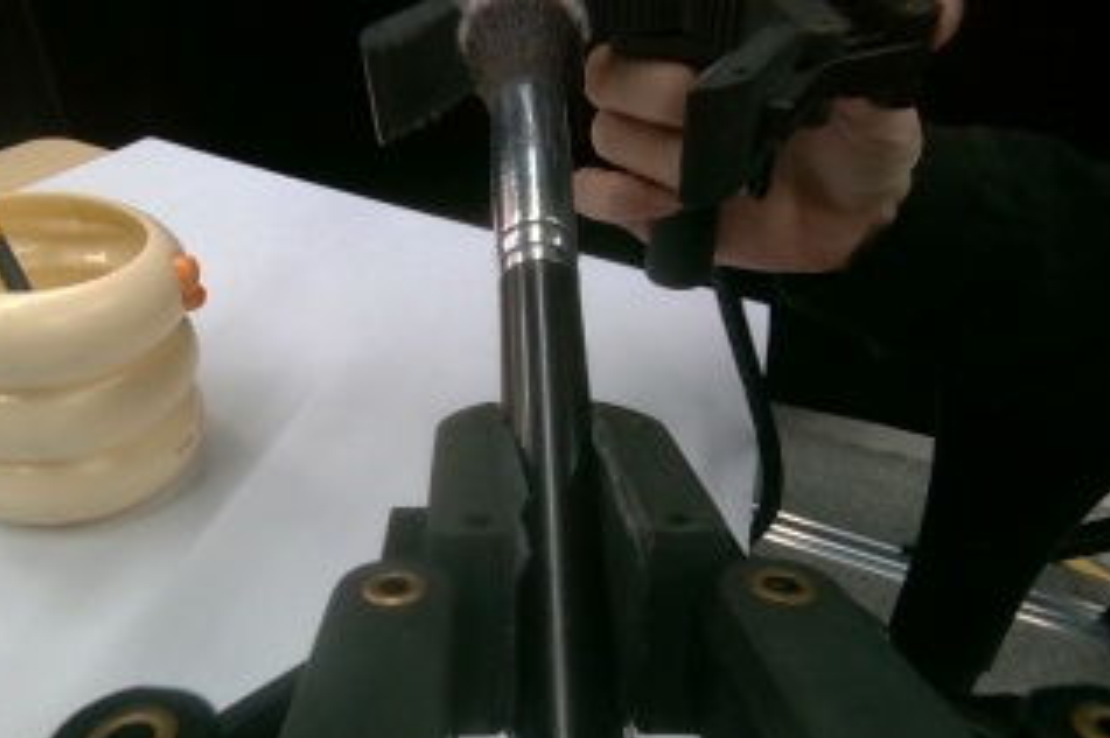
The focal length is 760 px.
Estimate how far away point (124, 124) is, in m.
1.290
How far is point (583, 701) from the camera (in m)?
0.080
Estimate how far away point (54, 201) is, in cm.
29.8
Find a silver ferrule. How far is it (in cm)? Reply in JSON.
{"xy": [530, 141], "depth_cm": 12.2}
